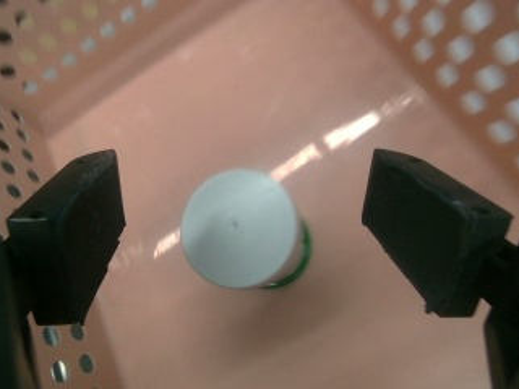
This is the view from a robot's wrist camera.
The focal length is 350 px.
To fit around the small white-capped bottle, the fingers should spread 4 cm.
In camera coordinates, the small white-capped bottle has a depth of 11 cm.
